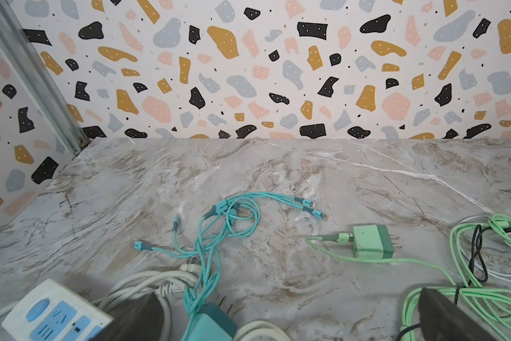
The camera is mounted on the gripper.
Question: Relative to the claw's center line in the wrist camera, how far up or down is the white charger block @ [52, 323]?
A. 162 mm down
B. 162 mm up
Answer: A.

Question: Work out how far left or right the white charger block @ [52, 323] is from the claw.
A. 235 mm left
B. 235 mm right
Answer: A.

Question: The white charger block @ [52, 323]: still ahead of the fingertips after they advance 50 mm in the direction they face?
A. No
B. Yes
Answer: B.

